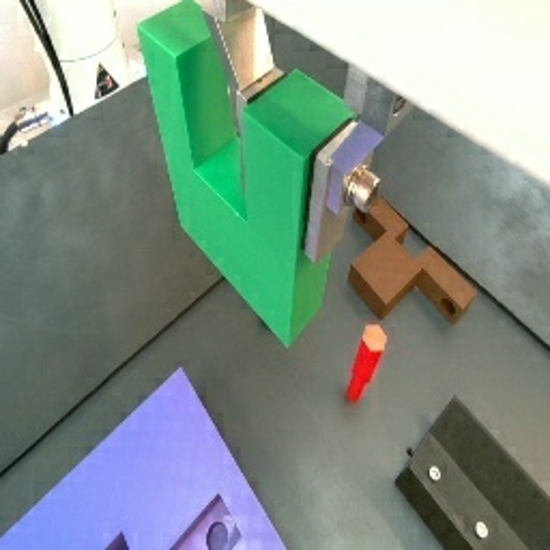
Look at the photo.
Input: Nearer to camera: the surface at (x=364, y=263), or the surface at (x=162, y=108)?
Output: surface at (x=162, y=108)
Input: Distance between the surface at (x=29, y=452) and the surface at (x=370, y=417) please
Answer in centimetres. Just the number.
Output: 37.4
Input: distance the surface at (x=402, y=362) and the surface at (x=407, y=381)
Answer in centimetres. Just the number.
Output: 1.9
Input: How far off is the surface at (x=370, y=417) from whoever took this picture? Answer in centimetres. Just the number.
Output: 37.4
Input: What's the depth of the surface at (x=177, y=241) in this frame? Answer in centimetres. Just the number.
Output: 42.2
